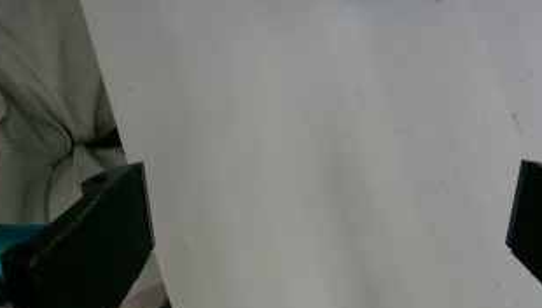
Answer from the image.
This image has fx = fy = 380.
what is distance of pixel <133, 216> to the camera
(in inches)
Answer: Looks like 3.7 in.
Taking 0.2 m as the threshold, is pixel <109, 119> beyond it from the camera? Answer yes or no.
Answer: yes
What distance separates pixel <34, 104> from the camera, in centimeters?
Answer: Maybe 41.8 cm.
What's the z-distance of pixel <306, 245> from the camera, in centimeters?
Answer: Its depth is about 23.5 cm.
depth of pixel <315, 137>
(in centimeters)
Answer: Estimated at 23.9 cm.
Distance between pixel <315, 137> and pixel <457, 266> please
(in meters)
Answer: Estimated: 0.114 m.
